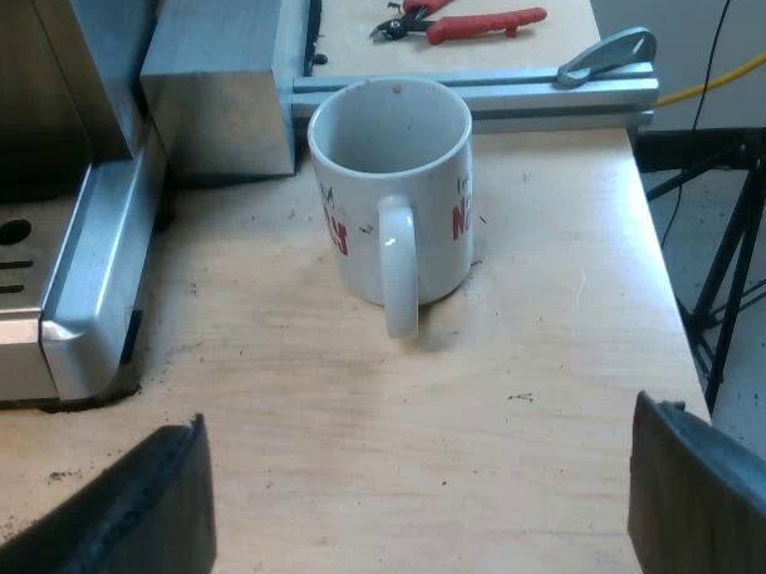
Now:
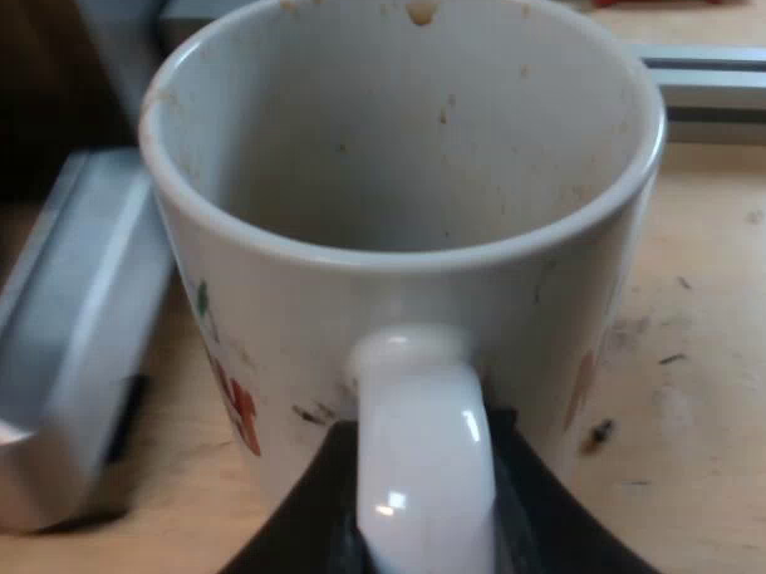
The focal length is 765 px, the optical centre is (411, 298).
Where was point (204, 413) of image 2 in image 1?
[181, 329]
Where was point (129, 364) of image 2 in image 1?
[134, 293]
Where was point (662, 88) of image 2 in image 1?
[467, 99]
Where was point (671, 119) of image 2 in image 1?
[476, 119]
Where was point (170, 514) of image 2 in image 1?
[168, 387]
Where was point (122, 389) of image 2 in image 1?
[131, 308]
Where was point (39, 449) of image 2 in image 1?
[89, 339]
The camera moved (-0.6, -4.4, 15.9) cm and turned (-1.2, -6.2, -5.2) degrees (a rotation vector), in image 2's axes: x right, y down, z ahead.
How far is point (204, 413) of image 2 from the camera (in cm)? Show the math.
Match in image 1: (181, 329)
Lens distortion: small
With the camera's turn undone = (181, 329) rotated by (1.2, 6.2, 5.2) degrees = (268, 296)
Parallax in y = 296 − 413 = -117 px
Pixels from centre = 296 − 298 = -2 px
Depth = (focal length × move down − pixels from centre × move ahead) ÷ parallax = (765 × (-4.4) − (-2) × 15.9) ÷ (-117) = (-3366 − (-31.8)) ÷ (-117) = -3334.2 ÷ (-117) = 28.5 cm
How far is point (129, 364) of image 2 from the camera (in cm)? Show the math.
Match in image 1: (134, 293)
Lens distortion: small
With the camera's turn undone = (134, 293) rotated by (1.2, 6.2, 5.2) degrees = (226, 257)
Parallax in y = 257 − 364 = -107 px
Pixels from centre = 257 − 298 = -41 px
Depth = (focal length × move down − pixels from centre × move ahead) ÷ parallax = (765 × (-4.4) − (-41) × 15.9) ÷ (-107) = (-3366 − (-651.9)) ÷ (-107) = -2714.1 ÷ (-107) = 25.4 cm
